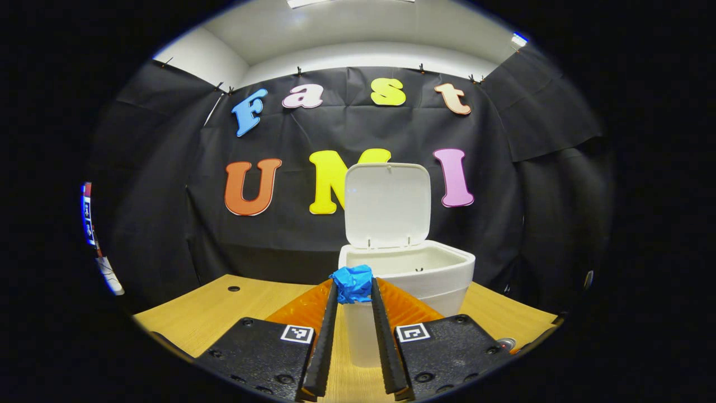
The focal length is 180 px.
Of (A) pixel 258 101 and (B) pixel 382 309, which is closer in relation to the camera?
(B) pixel 382 309

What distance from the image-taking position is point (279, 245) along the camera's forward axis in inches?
28.41

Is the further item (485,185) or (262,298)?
(485,185)

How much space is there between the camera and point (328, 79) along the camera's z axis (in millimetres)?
801

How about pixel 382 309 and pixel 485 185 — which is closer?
pixel 382 309

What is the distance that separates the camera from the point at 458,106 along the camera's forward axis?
0.721 meters

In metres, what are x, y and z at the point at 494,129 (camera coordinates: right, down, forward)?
(0.778, -0.489, 0.687)

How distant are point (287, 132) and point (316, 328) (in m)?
0.926

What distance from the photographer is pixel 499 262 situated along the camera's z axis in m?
0.670

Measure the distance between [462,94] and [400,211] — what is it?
3.209 ft

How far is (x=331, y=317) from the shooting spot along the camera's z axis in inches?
3.52

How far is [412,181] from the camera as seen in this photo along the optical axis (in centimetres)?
39.5

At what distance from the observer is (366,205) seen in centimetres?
39.1

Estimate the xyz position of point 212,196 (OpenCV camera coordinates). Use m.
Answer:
(-0.735, -0.052, 0.700)

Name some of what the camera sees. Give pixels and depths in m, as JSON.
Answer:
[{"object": "crumpled paper", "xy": [352, 281], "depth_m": 0.143}, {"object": "bin", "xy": [411, 280], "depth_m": 0.185}, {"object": "table", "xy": [224, 308], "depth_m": 0.382}]

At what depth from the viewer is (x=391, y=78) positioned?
2.729 ft

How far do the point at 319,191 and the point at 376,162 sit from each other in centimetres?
30.2

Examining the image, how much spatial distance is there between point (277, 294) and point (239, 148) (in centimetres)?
82.7
